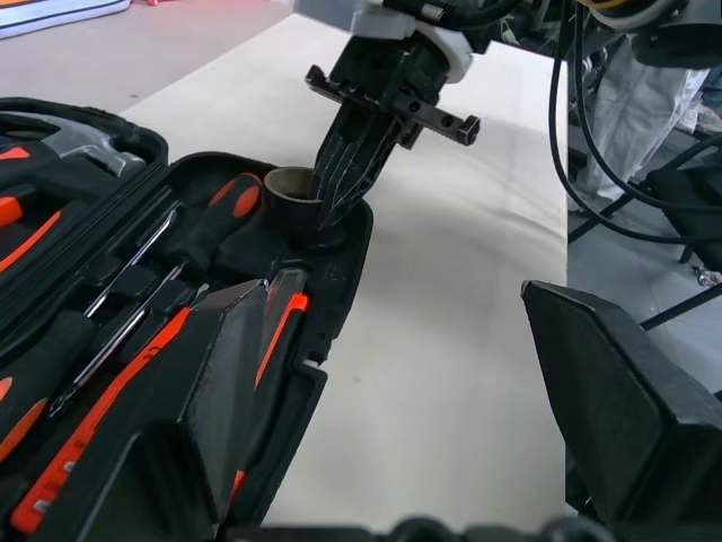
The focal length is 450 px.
lens-to-spot at <482, 360> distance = 9 inches
the spot at <350, 68> camera distance = 9 inches
camera range to the spot at <306, 194> = 11 inches
